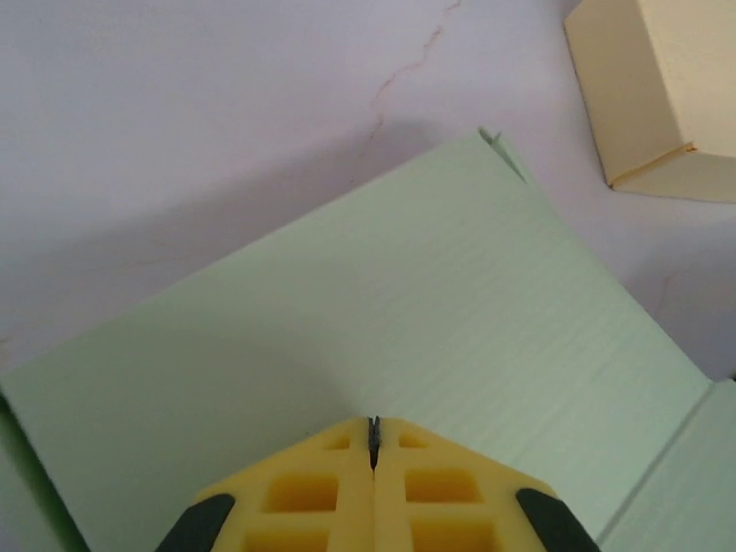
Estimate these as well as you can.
Operator: Estimate the camera's range to the green paper box at (380, 311). Spell it out.
Robot: Eleven centimetres
Operator: What's the z-distance of the surface at (635, 338) from the camera? Spell it out.
Robot: Thirteen centimetres
Operator: the depth at the surface at (577, 43)? Spell it out.
Robot: Twenty-four centimetres
Operator: Depth check: which is nearer the camera, the surface at (625, 315) or the surface at (423, 137)?
Robot: The surface at (625, 315)
Operator: Please estimate how far the surface at (577, 43) lies from the green paper box at (380, 311). Spell it out.
Robot: Twenty-two centimetres
Operator: Length of the straight line joining the surface at (423, 137) and the surface at (253, 28)? Spell it out.
Robot: Eight centimetres
Operator: Of the surface at (564, 292) and the surface at (253, 28), which is a longer way from the camera?
Robot: The surface at (253, 28)
Operator: Taking 8 centimetres as the threshold, is the surface at (115, 205) beyond it from the camera? (yes/no)
Robot: Yes
